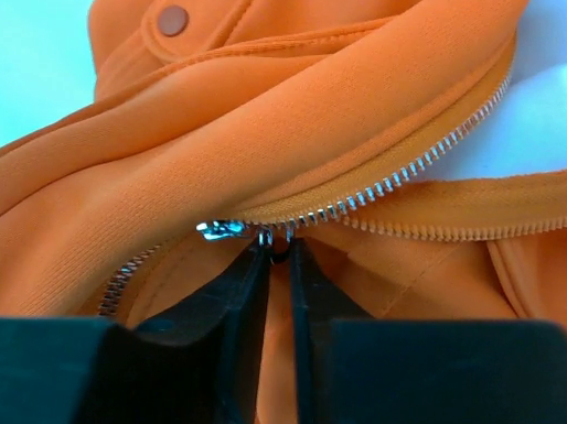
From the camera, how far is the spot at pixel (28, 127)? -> 28.5 cm.
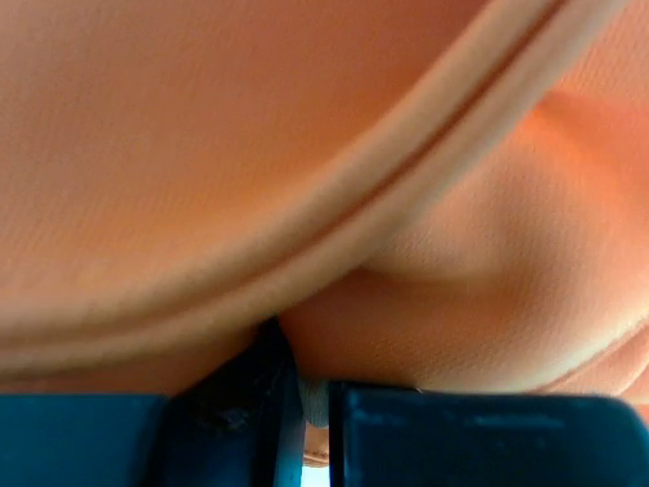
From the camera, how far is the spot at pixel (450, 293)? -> 7.6 cm.
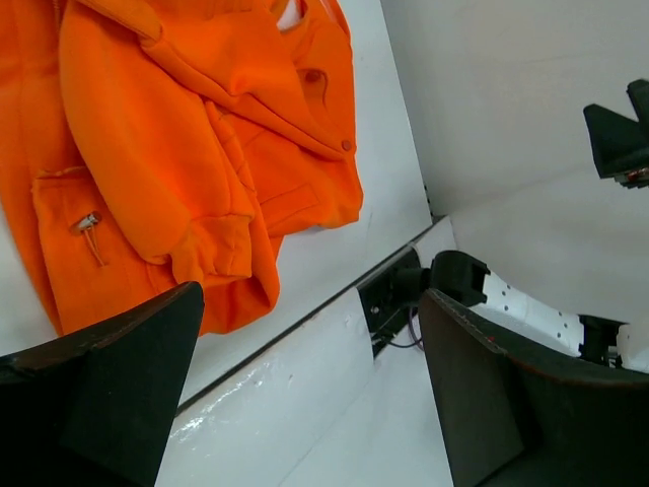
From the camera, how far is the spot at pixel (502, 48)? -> 71.6 cm.
